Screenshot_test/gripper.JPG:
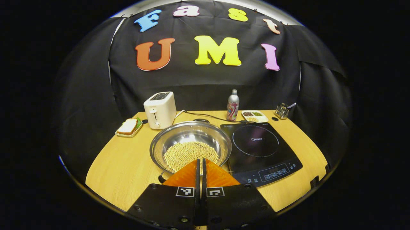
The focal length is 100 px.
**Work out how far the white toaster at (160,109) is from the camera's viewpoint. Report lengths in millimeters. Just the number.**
426

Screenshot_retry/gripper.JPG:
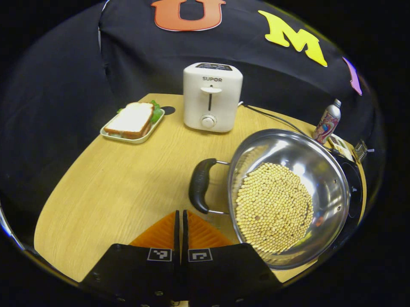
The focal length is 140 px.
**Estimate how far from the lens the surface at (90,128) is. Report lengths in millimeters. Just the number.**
412

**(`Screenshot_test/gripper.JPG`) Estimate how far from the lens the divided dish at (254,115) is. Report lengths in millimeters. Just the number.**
542

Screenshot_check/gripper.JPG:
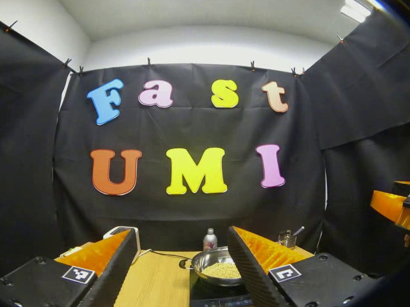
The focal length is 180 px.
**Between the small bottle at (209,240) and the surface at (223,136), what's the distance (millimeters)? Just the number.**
678

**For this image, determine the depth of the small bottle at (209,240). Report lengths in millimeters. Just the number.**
655

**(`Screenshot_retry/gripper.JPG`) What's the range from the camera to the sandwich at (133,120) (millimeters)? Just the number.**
257

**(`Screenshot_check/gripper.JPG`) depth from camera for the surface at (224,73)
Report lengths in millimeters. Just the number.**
1211

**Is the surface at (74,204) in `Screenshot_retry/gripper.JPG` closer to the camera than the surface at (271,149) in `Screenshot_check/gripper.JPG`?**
Yes

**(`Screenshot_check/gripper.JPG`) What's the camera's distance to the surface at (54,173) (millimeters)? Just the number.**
782

